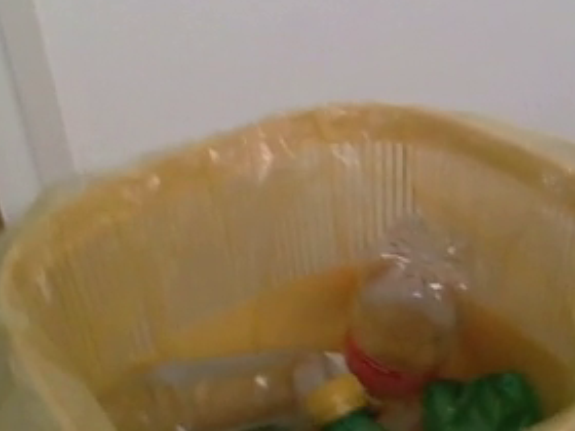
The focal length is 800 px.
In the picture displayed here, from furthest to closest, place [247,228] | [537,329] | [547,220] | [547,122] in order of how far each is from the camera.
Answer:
1. [547,122]
2. [247,228]
3. [537,329]
4. [547,220]

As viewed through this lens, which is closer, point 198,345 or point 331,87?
point 198,345

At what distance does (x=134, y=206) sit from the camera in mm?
404

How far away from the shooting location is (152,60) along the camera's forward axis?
606 mm

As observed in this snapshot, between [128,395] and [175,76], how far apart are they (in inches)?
10.79

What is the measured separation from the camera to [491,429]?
41.5 centimetres

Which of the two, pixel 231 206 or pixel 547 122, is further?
pixel 547 122

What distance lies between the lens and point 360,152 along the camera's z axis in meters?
0.453

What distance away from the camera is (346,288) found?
498 mm

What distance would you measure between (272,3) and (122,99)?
0.137 metres

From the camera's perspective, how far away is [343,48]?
62.8cm

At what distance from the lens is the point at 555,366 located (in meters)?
0.412

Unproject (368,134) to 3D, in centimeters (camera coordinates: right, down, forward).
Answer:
(4.6, -4.6, 44.8)

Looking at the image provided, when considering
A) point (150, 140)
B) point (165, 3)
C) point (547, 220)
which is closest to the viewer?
point (547, 220)

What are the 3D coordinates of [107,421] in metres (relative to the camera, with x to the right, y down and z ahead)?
(-0.060, 0.068, 0.272)

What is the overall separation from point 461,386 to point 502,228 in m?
0.096

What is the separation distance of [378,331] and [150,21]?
29.3cm

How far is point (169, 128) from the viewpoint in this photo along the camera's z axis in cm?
63.8

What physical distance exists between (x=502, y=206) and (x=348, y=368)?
0.441 feet

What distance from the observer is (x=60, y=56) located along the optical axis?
1.944 feet

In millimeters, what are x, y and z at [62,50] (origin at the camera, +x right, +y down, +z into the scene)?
(-165, -122, 590)

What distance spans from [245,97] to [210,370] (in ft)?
0.814

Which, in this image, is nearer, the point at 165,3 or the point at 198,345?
the point at 198,345
